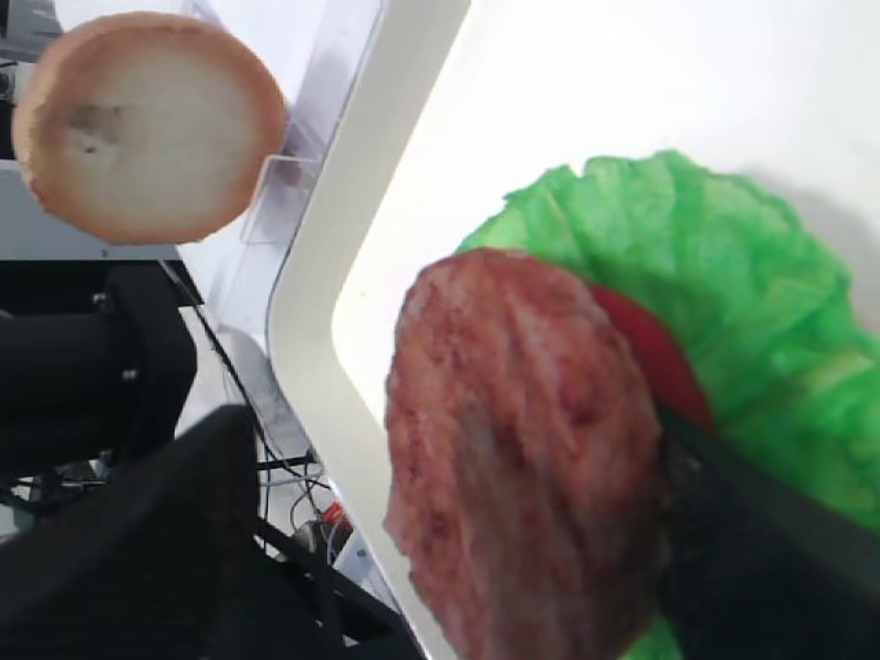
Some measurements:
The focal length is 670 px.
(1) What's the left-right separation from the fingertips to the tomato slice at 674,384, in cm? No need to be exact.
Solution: right 4 cm
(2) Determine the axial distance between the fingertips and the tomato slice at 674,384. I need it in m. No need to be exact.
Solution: 0.01 m
